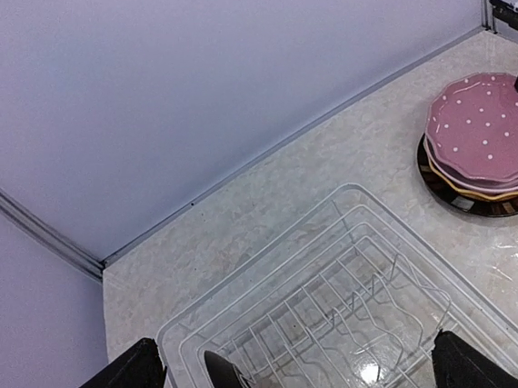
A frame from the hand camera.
Q: Moving sideways at a steady speed, the pink plate near x=492, y=133 would exit the picture slowest by heading which way, left or right? Format: JSON
A: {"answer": "left"}
Q: Should a planner that only sees the left half of the picture be able to grasp the pink plate near x=492, y=133? Format: JSON
A: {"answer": "no"}
